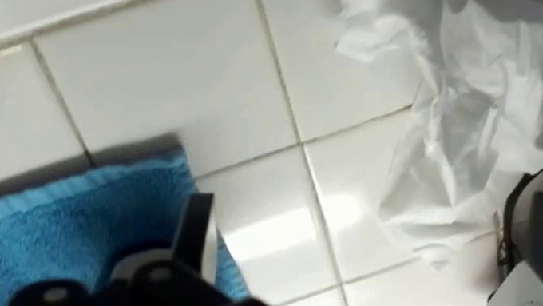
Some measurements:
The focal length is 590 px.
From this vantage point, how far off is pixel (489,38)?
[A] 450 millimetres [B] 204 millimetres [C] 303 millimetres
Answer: [C]
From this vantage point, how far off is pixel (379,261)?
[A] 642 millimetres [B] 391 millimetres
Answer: [B]
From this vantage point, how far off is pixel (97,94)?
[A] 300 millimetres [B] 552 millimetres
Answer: [A]
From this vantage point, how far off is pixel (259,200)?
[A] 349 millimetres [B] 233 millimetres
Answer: [A]
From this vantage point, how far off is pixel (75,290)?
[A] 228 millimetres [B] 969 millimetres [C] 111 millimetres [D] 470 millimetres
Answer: [C]
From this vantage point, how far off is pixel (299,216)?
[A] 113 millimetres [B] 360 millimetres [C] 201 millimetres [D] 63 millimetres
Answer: [B]
